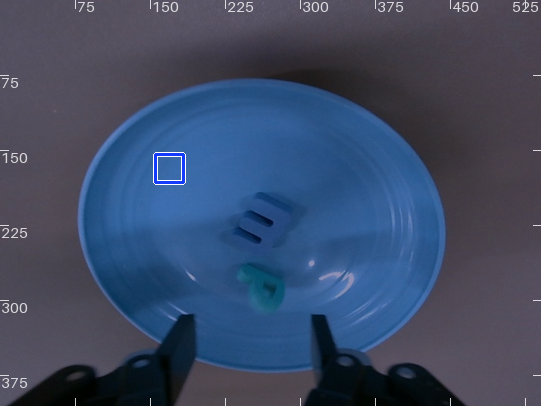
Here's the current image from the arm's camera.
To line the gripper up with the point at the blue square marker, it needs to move 0.045 m left.
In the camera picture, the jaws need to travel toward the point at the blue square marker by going up.
